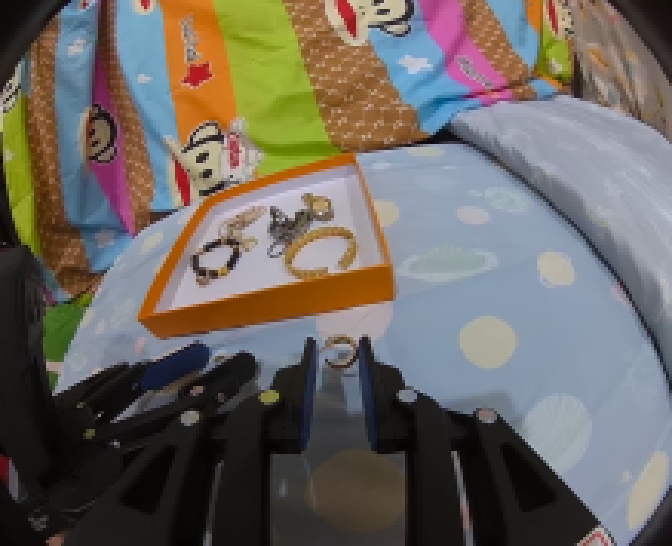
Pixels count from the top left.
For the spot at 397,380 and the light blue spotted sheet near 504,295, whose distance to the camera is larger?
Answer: The light blue spotted sheet near 504,295.
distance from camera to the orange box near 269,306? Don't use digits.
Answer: Seventeen centimetres.
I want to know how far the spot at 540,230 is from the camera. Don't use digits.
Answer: Seventeen centimetres.
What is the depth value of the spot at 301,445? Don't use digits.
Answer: Seven centimetres.
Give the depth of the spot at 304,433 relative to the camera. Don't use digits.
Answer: Seven centimetres.
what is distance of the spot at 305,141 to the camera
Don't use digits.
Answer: Thirty-nine centimetres.
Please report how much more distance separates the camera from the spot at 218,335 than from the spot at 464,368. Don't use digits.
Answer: Six centimetres.
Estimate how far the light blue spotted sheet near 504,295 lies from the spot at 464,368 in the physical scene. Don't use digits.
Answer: Six centimetres.
